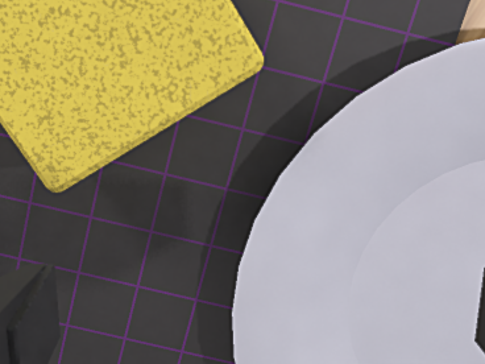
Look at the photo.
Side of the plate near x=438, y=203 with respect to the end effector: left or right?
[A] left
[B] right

[B]

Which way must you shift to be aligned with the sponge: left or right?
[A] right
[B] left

[B]

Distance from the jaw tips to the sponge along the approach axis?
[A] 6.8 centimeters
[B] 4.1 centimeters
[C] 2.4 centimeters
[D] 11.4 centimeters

[B]

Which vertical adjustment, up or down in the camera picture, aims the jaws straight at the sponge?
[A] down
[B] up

[B]

